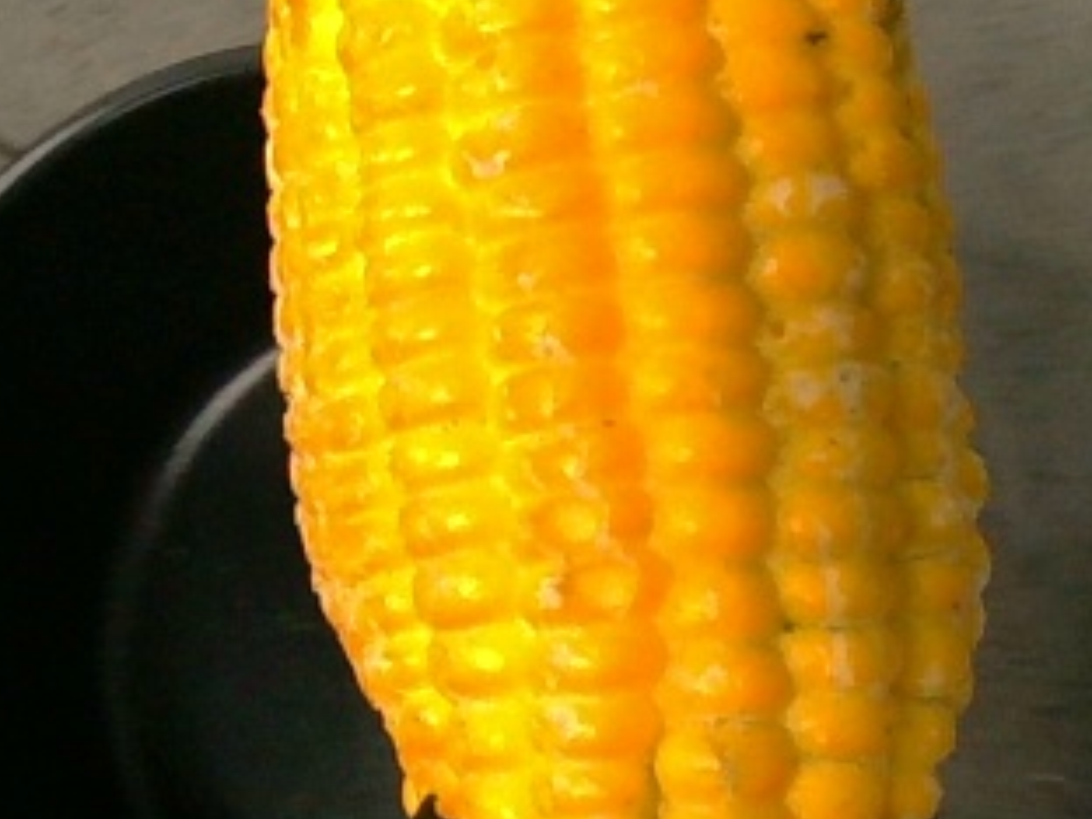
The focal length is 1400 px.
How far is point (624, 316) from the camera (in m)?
0.08
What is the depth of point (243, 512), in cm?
31.0
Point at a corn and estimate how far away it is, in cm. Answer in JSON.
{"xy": [607, 337], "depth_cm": 8.0}
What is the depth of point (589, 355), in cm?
8.0
